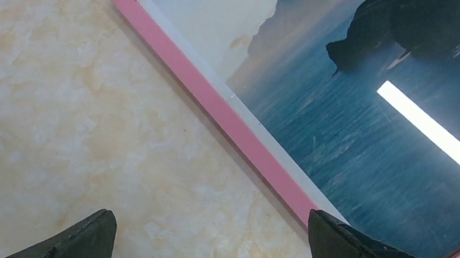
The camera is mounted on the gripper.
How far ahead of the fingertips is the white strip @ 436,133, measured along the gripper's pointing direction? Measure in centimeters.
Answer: 16.7 centimeters
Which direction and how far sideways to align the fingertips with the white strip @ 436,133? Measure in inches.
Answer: right by 8.9 inches
